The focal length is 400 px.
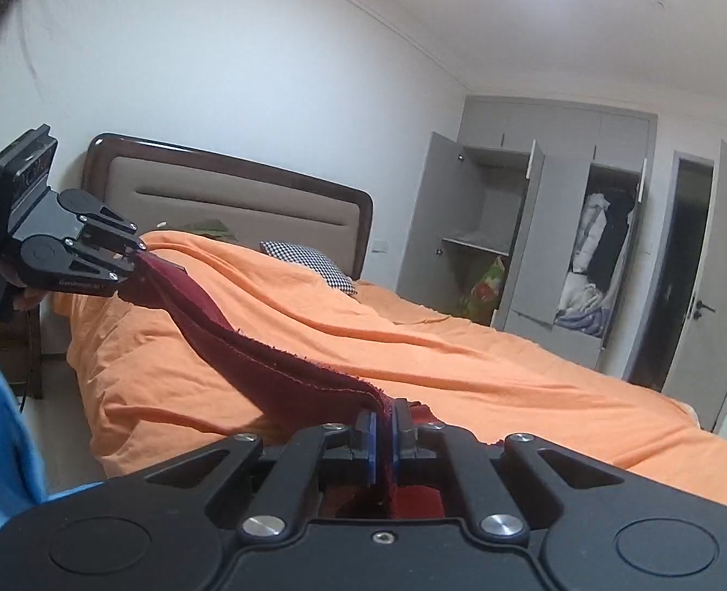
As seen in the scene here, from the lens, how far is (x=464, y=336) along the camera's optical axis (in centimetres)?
175.8

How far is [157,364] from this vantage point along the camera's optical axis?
1.895 feet

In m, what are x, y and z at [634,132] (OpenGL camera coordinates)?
(2.005, 1.251, -2.366)

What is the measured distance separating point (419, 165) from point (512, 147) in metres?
0.81

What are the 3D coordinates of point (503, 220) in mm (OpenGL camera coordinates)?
(1335, 726, -3680)

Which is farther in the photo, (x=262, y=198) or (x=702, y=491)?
(x=262, y=198)

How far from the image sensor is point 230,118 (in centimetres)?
204.4

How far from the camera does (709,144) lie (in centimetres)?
197.2

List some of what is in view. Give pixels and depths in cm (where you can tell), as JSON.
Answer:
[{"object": "checkered pillow", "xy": [308, 260]}, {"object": "grey wardrobe", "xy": [547, 230], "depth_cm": 285.8}, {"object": "brown headboard", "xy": [227, 192], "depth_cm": 193.4}, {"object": "dark red garment", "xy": [270, 366]}]

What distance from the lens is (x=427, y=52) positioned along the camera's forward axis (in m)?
2.87

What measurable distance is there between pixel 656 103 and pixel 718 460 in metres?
2.86

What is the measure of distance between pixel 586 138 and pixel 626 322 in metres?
1.43

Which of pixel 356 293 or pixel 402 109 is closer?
pixel 356 293

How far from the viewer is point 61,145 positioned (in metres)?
1.47

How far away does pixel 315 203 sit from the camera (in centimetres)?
232.5

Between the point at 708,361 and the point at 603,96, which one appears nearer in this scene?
the point at 708,361

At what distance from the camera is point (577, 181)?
8.787 ft

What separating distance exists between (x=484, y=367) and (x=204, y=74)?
6.638 feet
